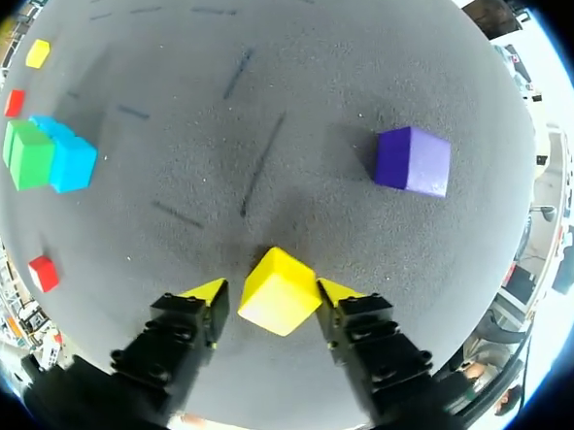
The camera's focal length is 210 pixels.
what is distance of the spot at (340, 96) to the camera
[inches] 3.8 inches
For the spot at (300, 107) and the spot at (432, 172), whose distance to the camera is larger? The spot at (300, 107)
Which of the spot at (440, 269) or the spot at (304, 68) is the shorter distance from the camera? The spot at (304, 68)
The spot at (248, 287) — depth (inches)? 3.8 inches
